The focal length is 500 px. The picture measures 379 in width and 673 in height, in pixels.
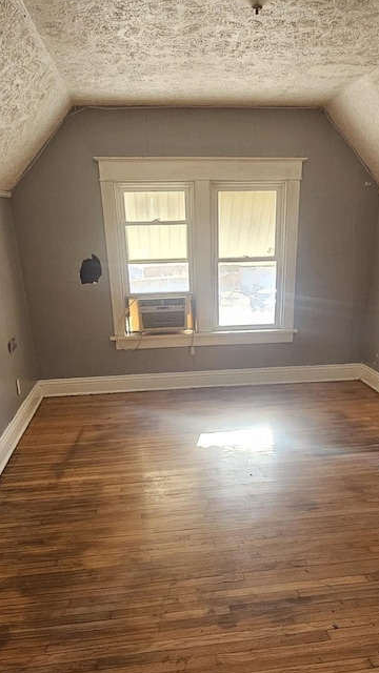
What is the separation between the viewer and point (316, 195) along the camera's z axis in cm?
511

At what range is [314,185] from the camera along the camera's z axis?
5101mm

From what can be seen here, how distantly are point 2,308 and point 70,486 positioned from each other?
1.64 m

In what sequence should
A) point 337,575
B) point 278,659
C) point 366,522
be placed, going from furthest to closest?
point 366,522
point 337,575
point 278,659

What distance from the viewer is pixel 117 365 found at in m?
5.23

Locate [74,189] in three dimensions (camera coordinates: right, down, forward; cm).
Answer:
(-103, -126, 491)

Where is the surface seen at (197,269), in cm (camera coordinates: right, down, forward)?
(9, -60, 510)

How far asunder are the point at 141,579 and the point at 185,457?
1.36m

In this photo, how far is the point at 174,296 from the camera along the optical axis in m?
5.16

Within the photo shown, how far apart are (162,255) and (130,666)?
3917mm

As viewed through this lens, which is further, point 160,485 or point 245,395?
point 245,395

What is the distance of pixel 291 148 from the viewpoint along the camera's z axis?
16.5 ft

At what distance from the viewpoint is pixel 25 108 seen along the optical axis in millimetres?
3641

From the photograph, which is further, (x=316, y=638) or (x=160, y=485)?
(x=160, y=485)

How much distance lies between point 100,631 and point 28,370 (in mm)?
3188

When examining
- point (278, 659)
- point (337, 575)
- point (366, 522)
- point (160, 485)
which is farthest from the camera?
point (160, 485)

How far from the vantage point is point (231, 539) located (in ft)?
8.50

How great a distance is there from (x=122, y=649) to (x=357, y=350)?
431 centimetres

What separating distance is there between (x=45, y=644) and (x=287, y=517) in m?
1.49

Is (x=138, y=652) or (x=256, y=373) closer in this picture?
(x=138, y=652)

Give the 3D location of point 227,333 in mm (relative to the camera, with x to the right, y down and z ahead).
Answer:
(402, 13, 5226)

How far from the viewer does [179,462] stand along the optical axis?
355cm

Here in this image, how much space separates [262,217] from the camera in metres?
5.18
